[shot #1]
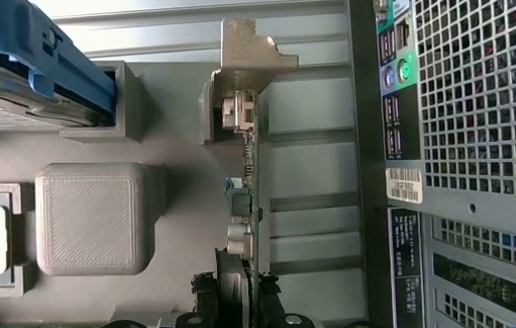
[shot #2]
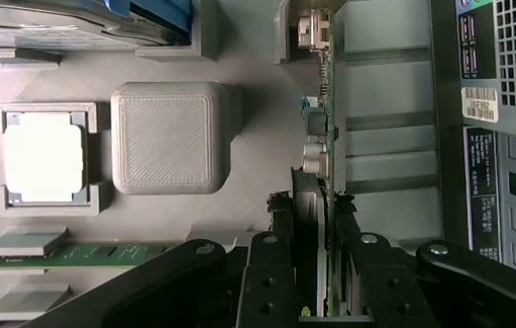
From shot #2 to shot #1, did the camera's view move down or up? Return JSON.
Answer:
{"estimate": "up"}
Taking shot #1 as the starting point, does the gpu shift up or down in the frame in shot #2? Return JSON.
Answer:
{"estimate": "up"}
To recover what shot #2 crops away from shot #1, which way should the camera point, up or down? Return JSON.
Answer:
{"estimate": "up"}
